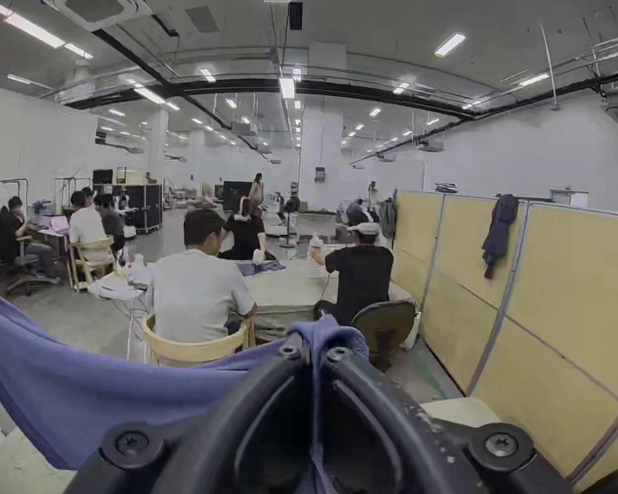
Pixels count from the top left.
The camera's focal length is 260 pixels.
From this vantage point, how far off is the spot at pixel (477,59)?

4.46 m

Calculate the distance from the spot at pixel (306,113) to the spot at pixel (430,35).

3.62 m

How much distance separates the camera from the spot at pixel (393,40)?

4.73 m

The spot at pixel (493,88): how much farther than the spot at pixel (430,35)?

1.26 m

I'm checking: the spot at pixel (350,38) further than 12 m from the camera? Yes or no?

no

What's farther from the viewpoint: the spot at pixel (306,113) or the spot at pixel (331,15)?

the spot at pixel (306,113)

